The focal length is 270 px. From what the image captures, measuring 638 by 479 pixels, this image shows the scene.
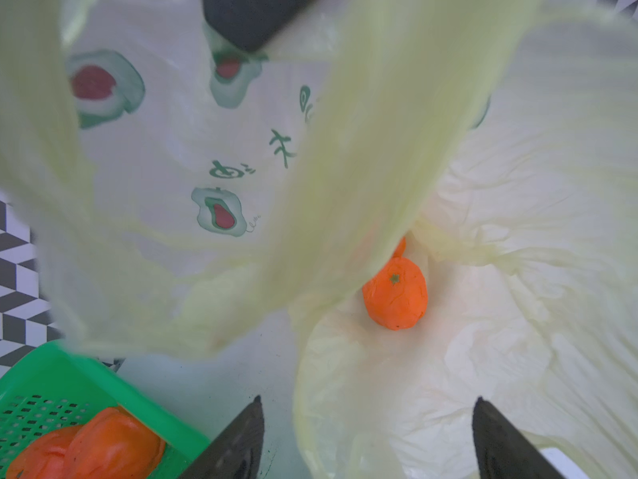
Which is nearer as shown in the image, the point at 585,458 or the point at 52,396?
the point at 585,458

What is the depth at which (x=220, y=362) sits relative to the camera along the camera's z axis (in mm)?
341

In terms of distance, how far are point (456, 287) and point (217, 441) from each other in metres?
0.26

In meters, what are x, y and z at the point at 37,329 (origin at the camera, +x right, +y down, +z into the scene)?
(-0.340, 0.104, 0.367)

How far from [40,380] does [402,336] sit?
405mm

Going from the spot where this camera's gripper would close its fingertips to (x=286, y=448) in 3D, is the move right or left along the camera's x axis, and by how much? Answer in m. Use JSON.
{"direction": "left", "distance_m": 0.043}

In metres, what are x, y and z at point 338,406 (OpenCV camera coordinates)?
(0.021, 0.157, 0.260)

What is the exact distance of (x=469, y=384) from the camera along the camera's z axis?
0.730 feet

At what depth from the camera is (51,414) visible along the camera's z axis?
1.096 ft

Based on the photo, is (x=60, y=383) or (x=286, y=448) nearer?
(x=286, y=448)

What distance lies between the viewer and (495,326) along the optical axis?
0.24 metres

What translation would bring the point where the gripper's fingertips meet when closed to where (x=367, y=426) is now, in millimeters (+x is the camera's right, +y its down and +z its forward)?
(34, 110, 149)

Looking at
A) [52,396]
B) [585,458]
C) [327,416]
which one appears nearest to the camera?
[585,458]

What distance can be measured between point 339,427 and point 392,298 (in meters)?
0.13

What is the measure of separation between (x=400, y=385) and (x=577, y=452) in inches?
5.50

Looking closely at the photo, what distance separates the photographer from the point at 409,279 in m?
0.25

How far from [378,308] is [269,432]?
6.53 inches

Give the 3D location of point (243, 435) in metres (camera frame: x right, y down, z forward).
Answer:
(-0.021, 0.051, 0.075)

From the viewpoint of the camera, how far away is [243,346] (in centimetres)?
33.9

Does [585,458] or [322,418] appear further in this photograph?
[322,418]

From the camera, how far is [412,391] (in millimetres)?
239

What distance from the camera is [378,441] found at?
0.758ft

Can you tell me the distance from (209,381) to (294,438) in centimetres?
13.0

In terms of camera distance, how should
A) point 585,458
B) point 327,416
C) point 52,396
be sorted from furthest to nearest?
point 52,396
point 327,416
point 585,458

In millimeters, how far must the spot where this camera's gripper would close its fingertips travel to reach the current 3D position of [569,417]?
223

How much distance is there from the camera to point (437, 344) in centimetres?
25.1
